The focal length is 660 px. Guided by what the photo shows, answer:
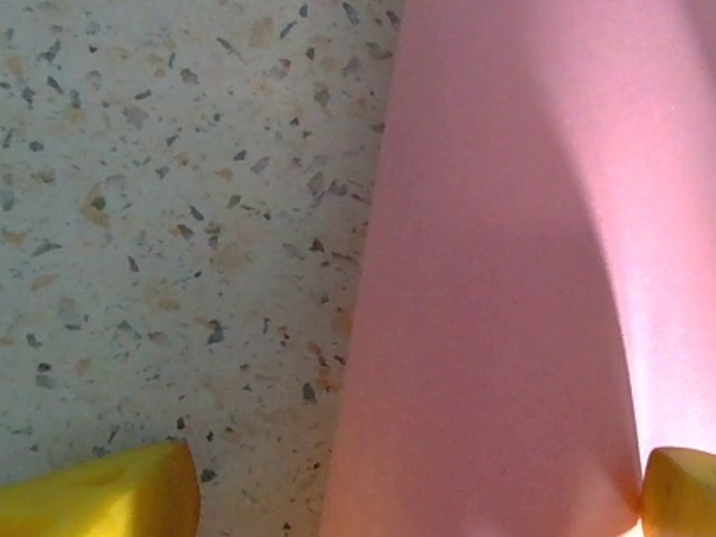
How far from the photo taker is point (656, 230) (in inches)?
4.10

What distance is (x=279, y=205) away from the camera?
0.10 metres

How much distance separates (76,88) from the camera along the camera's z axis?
10.0 cm

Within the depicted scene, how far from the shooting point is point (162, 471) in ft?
0.29

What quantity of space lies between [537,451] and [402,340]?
0.03m

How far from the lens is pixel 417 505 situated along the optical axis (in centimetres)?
9.5

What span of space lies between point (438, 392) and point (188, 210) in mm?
46

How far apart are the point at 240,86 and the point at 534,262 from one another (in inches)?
2.08

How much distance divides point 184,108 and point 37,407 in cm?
4.9

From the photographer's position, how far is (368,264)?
10.3cm

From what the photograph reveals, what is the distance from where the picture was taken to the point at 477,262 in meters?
0.10

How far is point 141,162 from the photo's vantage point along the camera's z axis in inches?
3.98

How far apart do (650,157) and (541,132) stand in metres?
0.02

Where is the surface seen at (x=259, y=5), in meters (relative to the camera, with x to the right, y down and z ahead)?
(-0.016, -0.042, 0.104)

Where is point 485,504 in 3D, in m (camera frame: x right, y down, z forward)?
(0.019, 0.034, 0.095)

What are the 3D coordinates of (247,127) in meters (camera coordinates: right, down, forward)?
(-0.017, -0.022, 0.104)

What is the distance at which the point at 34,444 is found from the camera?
98mm

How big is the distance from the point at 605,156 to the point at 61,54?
0.08m
